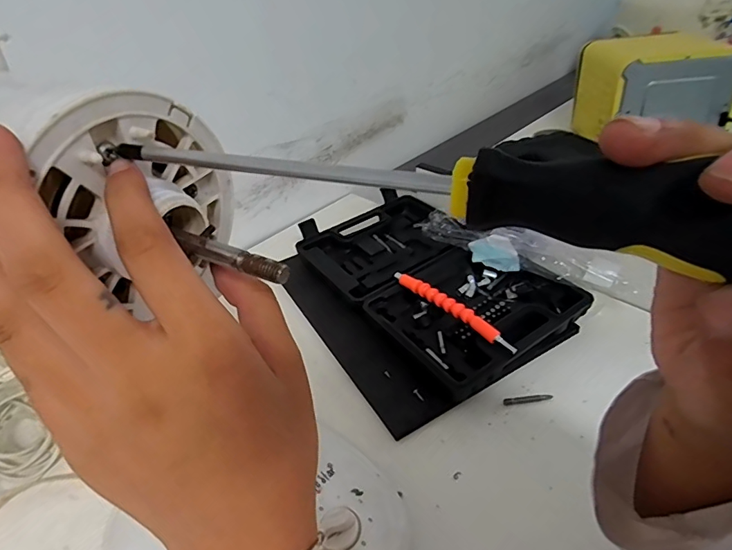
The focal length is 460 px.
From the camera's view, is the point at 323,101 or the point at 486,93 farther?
the point at 486,93

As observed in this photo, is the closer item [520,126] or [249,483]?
[249,483]

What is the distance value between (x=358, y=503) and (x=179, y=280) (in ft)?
0.889

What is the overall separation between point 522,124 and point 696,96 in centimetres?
38.3

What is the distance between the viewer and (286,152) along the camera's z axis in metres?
0.704

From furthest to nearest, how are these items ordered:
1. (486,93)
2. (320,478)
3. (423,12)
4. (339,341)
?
(486,93) > (423,12) > (339,341) > (320,478)

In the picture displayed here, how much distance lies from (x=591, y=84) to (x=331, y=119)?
19.34 inches

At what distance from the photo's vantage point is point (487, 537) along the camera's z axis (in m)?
0.365

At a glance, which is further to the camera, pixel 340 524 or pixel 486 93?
pixel 486 93

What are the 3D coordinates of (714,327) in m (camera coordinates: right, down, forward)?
(0.087, 0.013, 0.115)

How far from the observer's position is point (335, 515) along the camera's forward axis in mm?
340

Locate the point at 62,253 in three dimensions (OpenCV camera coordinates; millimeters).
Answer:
(-84, -6, 128)

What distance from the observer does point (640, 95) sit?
2.450 ft

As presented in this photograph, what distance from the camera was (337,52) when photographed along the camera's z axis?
0.703 metres

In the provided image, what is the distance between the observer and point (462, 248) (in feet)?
1.994

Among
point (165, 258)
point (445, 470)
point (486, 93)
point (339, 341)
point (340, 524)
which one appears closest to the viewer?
point (165, 258)

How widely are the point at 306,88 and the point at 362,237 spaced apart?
0.245 meters

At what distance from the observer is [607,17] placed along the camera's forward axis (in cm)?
100.6

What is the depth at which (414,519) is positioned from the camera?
1.248 ft

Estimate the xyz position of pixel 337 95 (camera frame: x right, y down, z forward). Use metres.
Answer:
(-0.046, -0.286, 0.734)

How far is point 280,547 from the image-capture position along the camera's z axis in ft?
0.527

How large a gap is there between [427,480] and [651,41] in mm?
843

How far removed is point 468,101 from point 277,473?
39.08 inches
